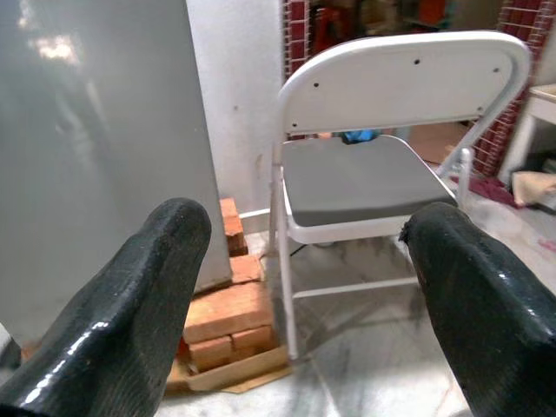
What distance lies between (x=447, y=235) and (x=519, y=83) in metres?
0.638

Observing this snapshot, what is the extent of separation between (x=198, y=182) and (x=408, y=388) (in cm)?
66.9

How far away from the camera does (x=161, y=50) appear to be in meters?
0.533

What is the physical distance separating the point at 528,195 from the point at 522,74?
993 mm

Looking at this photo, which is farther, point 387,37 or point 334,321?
point 334,321

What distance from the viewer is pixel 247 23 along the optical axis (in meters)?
0.929

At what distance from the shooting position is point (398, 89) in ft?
1.792

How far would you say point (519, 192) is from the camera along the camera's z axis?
1.368 metres

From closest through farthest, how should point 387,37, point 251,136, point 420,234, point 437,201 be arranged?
point 420,234
point 387,37
point 437,201
point 251,136

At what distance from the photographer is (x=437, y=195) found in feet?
2.399

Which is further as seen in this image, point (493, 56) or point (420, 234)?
point (493, 56)

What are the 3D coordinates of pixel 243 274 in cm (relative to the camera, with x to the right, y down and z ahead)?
(-8.6, 17.5, 86.7)

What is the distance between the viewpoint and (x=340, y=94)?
0.539 meters

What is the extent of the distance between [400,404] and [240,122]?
0.850 meters

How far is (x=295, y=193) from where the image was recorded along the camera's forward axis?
2.504 feet

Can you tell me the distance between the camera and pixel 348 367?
0.859 meters

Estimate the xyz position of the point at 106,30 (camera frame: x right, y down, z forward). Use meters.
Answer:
(-0.243, -0.243, 0.493)

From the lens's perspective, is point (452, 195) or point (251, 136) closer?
point (452, 195)

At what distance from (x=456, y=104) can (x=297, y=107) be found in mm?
279

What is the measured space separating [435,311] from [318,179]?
2.367ft

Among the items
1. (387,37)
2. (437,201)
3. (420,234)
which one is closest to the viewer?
(420,234)

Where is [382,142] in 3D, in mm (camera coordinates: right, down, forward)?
(272, -160, 917)

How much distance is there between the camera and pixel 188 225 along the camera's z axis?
8.8cm
